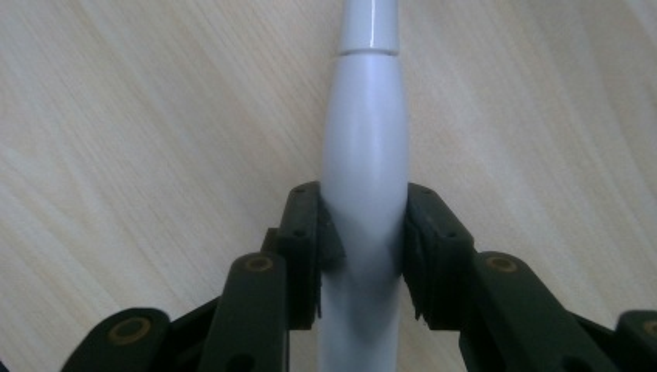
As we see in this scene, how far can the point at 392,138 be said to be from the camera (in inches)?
3.39

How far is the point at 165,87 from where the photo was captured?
11.6 centimetres

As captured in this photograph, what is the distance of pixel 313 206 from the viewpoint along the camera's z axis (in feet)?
0.28

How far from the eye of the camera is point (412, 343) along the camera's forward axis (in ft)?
0.45

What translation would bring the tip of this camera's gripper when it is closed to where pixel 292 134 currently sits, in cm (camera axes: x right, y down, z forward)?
(-2.1, -2.5, 0.7)

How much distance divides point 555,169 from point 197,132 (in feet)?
0.43

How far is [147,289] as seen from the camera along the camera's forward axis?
0.13m

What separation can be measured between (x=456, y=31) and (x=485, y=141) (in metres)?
0.04

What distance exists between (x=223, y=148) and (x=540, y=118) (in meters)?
0.11

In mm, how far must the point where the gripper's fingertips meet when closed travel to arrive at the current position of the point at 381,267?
28

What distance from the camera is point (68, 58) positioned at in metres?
0.11

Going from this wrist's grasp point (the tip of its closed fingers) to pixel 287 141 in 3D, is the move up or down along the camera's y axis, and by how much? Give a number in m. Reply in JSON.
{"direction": "up", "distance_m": 0.022}

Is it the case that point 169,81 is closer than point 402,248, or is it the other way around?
point 402,248

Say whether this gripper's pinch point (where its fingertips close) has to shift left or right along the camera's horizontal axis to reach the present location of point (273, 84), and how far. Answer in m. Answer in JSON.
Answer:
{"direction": "left", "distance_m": 0.028}

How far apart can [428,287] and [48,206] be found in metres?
0.13

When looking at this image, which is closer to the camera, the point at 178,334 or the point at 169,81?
the point at 178,334

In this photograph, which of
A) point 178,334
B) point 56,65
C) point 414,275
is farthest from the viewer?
point 56,65

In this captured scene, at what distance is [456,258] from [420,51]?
0.251ft

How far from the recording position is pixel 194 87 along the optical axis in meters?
0.12

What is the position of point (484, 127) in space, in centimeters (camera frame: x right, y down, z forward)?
(5.6, -2.1, 12.1)

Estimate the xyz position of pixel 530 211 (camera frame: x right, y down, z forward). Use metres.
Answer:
(0.076, 0.010, 0.126)

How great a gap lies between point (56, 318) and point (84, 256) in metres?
0.03

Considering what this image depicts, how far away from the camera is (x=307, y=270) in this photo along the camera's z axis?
7.2 centimetres

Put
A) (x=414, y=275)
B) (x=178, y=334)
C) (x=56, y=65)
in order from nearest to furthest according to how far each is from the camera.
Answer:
(x=178, y=334) < (x=414, y=275) < (x=56, y=65)

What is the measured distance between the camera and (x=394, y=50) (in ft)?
0.29

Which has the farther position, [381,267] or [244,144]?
[244,144]

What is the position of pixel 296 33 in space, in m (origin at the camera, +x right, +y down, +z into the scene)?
(-0.011, -0.052, 0.114)
